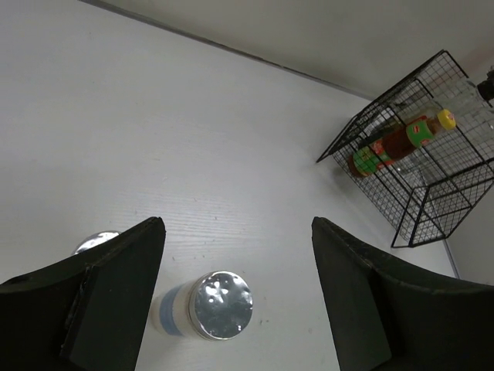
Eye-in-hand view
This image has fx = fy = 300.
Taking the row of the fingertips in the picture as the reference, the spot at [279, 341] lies below it.
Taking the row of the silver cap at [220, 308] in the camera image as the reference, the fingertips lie above it.
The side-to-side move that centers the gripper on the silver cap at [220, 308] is 0.019 meters left.
